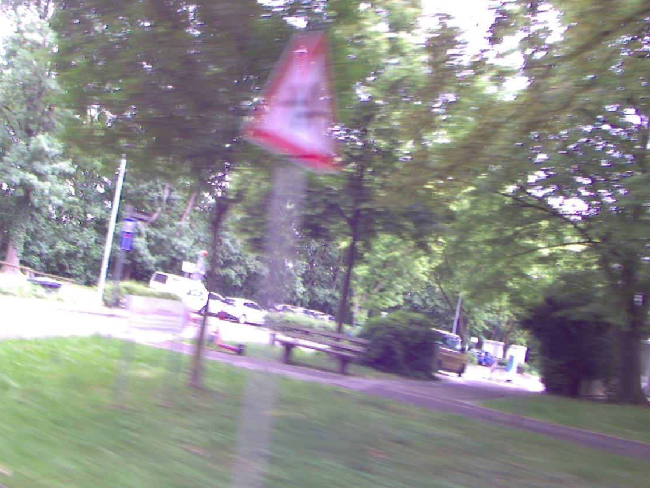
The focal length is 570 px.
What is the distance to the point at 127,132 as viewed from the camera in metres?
8.39

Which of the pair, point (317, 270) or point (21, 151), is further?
point (317, 270)

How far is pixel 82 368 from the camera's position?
7571mm

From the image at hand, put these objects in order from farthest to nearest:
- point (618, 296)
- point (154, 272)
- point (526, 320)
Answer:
1. point (154, 272)
2. point (526, 320)
3. point (618, 296)

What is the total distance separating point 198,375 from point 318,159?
5.47m

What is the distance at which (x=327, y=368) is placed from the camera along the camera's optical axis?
13.7 m

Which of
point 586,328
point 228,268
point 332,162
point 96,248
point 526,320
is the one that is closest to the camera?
point 332,162

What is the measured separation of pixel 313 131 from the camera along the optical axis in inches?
138

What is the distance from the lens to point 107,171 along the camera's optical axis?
29.1 feet

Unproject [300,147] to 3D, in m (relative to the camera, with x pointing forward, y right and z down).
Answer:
(3.36, -0.15, -0.53)

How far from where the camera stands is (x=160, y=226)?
42.0 m

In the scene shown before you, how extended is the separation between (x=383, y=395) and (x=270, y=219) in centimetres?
626

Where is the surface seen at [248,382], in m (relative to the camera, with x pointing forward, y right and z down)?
(9.24, -1.26, 2.19)

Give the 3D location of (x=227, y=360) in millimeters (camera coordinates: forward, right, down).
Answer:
(11605, -2019, 2319)

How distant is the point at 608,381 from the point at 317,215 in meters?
13.8

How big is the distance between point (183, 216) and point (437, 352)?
25.7m

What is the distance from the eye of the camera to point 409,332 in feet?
59.7

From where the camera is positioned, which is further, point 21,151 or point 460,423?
point 21,151

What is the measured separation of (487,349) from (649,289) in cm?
4678

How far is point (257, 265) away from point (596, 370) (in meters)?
36.3

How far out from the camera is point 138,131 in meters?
8.01

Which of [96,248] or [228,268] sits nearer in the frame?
[96,248]

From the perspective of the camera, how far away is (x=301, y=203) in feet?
53.6
